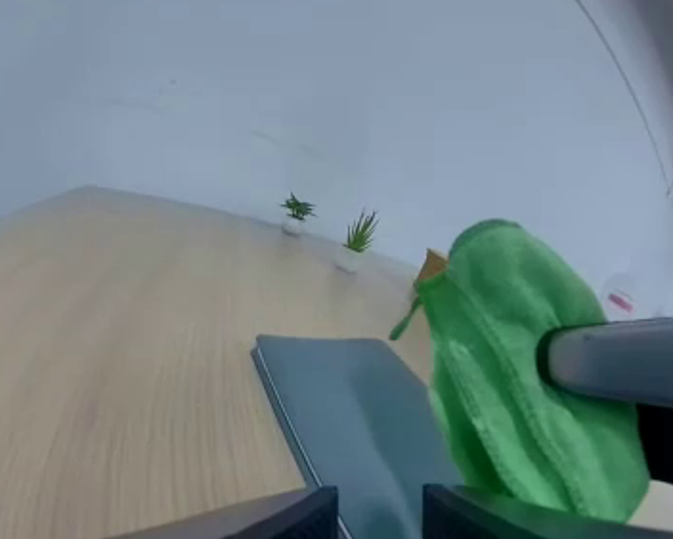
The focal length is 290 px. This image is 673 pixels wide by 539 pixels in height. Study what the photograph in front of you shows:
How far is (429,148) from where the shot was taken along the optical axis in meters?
0.910

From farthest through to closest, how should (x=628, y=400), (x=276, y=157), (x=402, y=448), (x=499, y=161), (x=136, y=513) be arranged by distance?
(x=499, y=161) > (x=276, y=157) > (x=402, y=448) > (x=136, y=513) > (x=628, y=400)

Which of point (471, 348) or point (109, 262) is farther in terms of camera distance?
point (109, 262)

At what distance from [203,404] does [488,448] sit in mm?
180

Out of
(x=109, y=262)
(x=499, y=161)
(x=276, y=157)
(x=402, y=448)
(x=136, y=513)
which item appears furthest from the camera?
(x=499, y=161)

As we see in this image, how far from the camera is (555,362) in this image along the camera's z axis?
0.085 meters

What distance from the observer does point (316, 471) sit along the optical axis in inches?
5.59

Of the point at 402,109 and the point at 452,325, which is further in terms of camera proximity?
the point at 402,109

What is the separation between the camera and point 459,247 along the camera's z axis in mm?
115

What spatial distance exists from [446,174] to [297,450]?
100.2 cm

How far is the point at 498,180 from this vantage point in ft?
3.340

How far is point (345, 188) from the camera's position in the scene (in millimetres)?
892

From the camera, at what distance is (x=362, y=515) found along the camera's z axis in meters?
0.119

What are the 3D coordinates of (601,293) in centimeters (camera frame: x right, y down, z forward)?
(185.2, 6.8, 155.3)

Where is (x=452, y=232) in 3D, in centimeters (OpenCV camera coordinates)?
(42.9, -15.2, 104.6)

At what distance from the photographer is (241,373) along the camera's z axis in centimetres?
22.1

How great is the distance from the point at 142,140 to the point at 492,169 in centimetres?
110.9

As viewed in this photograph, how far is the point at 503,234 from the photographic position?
4.33 inches

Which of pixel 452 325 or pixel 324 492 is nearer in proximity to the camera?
pixel 324 492

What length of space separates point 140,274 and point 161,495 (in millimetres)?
280

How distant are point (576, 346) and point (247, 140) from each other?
85.5cm

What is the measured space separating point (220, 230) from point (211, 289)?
0.972 feet

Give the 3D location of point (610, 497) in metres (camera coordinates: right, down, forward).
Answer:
(0.104, 0.081, 0.056)
